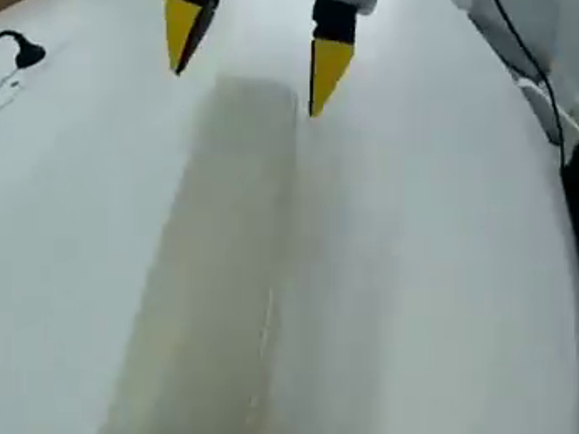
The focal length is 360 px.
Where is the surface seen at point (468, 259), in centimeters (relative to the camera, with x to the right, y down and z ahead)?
(11.5, 2.0, 20.5)

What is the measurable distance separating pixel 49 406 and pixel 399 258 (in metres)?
0.200

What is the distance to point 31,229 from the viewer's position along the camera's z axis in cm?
17.6

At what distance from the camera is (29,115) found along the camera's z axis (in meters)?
0.243

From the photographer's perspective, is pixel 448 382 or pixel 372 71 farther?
pixel 372 71

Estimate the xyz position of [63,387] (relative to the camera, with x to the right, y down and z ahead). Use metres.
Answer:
(-0.105, 0.078, 0.128)

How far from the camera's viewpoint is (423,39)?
15.96 inches

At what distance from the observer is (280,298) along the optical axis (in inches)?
6.73

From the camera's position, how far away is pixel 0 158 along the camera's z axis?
0.211m

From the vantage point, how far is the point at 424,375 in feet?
0.521

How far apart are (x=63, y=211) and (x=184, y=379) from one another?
130mm

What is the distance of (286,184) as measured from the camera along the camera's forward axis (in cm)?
21.5

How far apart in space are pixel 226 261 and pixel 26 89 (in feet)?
0.932

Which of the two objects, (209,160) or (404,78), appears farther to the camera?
(404,78)

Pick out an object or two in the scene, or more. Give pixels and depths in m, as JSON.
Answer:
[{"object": "white table", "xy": [14, 306], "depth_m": 0.146}, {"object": "plug", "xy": [27, 52], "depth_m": 0.290}]

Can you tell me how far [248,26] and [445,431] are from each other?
391 mm

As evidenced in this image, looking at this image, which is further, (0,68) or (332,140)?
(0,68)

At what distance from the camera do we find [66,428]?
0.117m
